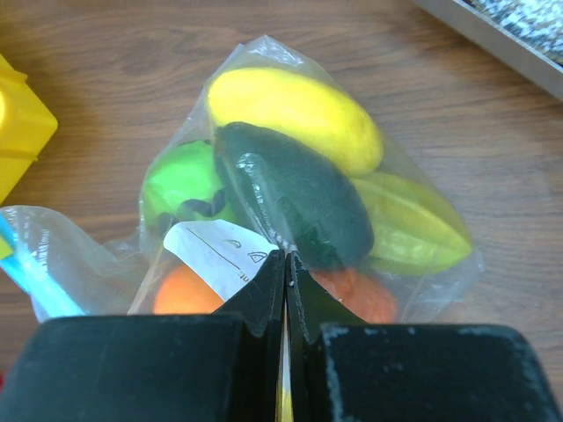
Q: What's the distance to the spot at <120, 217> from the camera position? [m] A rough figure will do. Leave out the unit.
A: 0.31
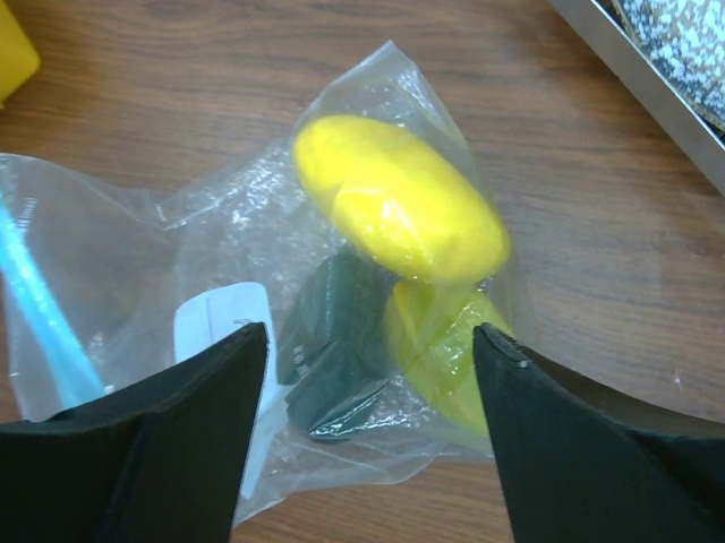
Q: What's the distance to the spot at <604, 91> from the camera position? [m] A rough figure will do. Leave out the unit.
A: 0.23
